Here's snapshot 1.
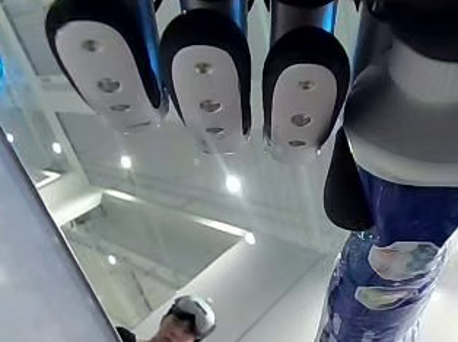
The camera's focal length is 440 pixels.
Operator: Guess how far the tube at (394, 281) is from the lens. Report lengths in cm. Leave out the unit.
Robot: 16.6
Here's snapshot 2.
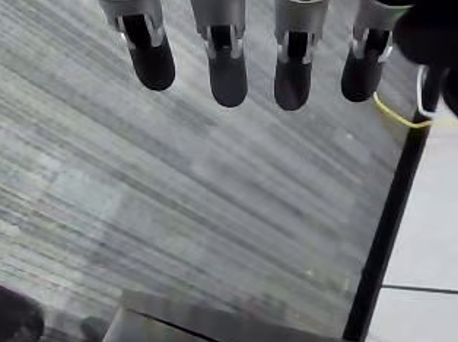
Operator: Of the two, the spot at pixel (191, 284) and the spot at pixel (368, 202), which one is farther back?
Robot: spot at pixel (368, 202)
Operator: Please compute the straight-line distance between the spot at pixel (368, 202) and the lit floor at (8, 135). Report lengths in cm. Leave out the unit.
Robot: 57.2
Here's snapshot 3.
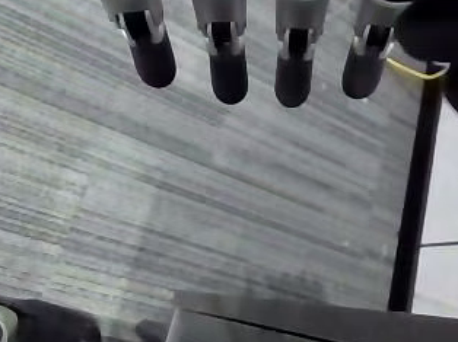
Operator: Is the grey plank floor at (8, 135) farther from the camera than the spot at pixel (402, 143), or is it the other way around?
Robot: spot at pixel (402, 143)
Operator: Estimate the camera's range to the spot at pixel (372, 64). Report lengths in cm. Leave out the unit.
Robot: 13.7
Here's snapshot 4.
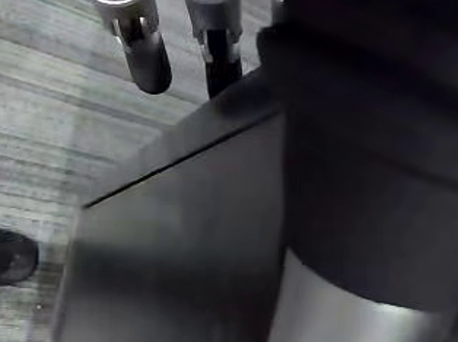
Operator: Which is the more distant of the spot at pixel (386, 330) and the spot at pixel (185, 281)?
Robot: spot at pixel (185, 281)
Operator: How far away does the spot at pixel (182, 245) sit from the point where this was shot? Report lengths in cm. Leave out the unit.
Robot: 16.7
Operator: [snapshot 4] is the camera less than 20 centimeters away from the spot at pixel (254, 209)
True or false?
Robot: true
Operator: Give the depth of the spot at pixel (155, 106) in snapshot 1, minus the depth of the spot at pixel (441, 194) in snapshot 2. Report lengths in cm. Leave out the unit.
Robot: -62.3
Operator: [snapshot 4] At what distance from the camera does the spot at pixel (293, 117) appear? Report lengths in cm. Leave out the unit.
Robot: 5.9
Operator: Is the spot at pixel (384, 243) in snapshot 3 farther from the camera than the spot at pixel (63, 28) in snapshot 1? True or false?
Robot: true
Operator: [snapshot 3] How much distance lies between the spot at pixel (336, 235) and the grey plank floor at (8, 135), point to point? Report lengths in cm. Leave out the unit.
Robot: 48.2
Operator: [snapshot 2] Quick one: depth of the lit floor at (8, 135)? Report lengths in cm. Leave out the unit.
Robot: 60.1
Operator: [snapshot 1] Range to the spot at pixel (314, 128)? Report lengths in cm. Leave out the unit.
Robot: 11.5
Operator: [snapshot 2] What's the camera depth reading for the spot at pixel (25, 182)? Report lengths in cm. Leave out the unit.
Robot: 60.1
